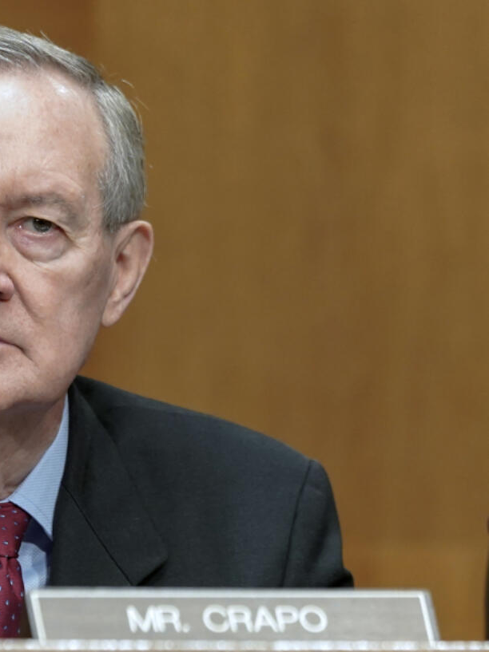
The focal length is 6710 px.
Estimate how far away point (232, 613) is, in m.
3.86
